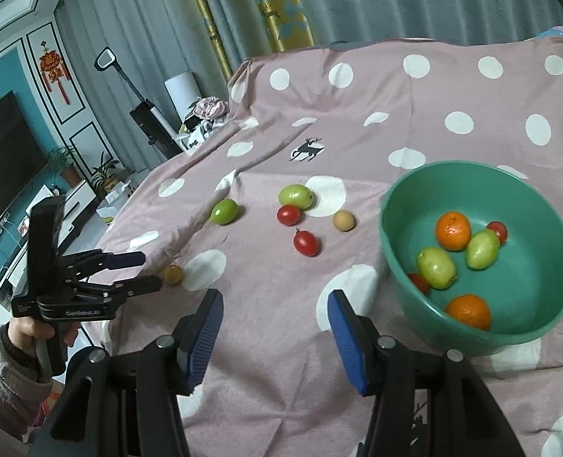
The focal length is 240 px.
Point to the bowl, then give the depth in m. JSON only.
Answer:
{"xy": [394, 228], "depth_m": 0.216}

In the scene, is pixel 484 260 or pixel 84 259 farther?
pixel 84 259

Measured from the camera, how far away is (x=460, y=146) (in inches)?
13.77

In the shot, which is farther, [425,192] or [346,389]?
[425,192]

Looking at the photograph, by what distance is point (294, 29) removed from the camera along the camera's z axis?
809 millimetres

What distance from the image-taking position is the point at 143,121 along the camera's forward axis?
1229mm

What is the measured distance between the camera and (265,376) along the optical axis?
174 millimetres

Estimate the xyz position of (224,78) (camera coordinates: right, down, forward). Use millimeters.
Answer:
(-327, -869, 1184)

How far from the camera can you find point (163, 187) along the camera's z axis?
535 millimetres

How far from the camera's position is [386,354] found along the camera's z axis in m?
0.068

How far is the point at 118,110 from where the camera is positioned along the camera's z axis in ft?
5.366

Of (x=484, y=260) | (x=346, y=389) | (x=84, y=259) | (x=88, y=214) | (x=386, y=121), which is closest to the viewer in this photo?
(x=346, y=389)

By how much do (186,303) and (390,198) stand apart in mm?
259

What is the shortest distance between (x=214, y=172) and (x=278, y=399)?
0.480m

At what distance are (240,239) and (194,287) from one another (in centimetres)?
9.4

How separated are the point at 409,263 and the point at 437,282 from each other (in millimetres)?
41

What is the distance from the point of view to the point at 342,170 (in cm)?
39.0

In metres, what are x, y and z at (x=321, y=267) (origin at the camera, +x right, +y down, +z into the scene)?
(0.043, 0.042, 0.259)
